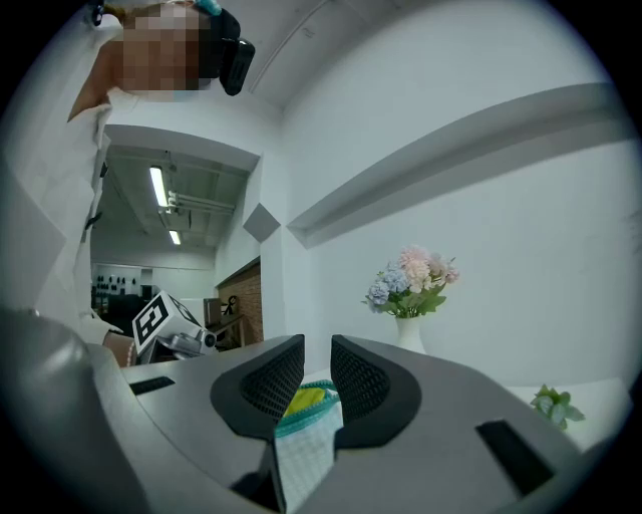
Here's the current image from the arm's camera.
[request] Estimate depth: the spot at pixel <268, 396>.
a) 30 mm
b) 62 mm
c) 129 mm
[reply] b) 62 mm
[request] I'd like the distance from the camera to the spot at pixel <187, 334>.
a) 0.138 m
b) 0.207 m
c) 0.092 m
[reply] a) 0.138 m
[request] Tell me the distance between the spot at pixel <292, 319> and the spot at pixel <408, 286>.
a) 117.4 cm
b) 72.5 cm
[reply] b) 72.5 cm
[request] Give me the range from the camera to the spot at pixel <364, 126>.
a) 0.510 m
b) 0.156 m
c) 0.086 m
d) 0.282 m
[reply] a) 0.510 m
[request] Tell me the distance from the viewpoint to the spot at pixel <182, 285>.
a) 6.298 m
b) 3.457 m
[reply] b) 3.457 m
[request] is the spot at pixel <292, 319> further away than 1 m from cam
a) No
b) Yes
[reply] a) No
